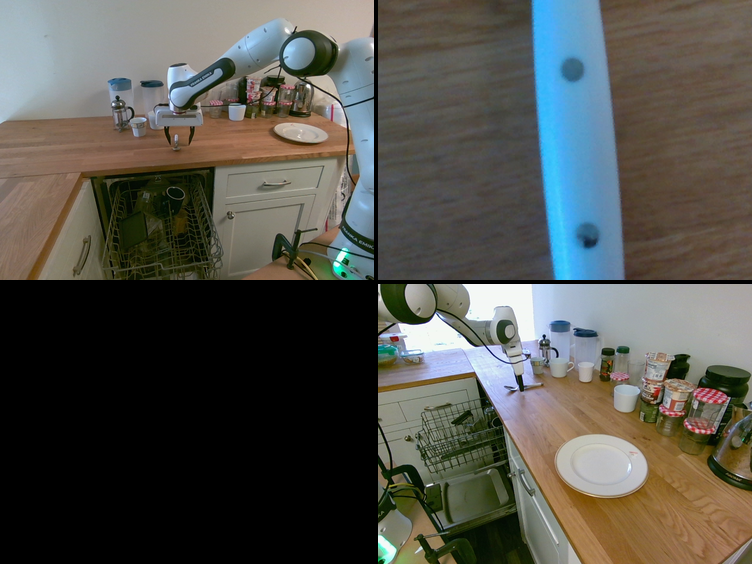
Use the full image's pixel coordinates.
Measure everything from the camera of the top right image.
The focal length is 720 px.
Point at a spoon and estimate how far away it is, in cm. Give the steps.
Pixel: (578, 174)
Edges: (542, 181), (618, 175)
Apparent size = √((618 − 542)² + (181 − 175)²) = 76 px
True size ≈ 1.5 cm
Depth = focal length × true size ÷ apparent size = 720 × 1.5 ÷ 76 = 14.2 cm
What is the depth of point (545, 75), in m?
0.149
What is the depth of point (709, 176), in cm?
15.7
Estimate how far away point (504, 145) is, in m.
0.158
